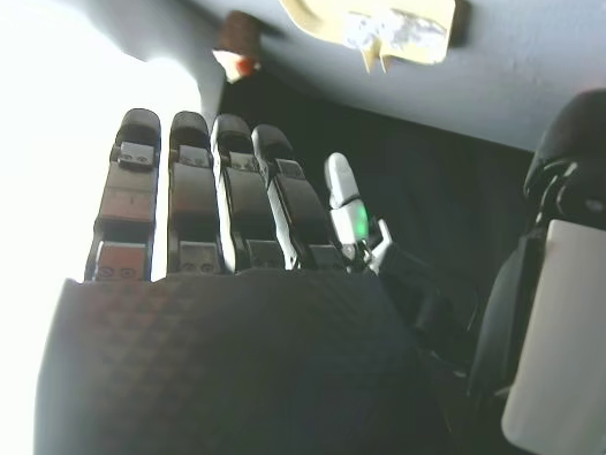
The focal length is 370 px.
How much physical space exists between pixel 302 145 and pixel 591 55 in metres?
0.591

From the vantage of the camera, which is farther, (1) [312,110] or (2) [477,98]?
(1) [312,110]

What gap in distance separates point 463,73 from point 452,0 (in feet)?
0.578

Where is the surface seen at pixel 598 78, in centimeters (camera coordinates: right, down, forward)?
(30.9, -15.7, 36.1)

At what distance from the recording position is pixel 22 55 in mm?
450

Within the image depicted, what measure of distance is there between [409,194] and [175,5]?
563 millimetres

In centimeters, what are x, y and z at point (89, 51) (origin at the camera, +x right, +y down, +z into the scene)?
(-28.2, -23.3, 50.1)

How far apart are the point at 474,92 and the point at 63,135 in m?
0.572

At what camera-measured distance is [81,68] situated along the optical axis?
49.9 cm

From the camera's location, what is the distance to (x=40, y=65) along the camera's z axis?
0.465 meters

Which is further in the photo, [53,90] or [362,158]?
[362,158]

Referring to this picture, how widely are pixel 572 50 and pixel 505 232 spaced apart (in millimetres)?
540

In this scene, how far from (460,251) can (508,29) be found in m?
0.540

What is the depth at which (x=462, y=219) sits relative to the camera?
0.809m

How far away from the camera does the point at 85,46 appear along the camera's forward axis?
19.54 inches

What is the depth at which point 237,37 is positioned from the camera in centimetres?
53.8

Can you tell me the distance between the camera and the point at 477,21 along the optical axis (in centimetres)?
35.1

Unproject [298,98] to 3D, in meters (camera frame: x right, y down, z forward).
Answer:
(-0.009, -0.298, 0.871)

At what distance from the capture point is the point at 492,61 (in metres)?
0.416

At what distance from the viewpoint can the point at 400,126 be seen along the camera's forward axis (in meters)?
0.847
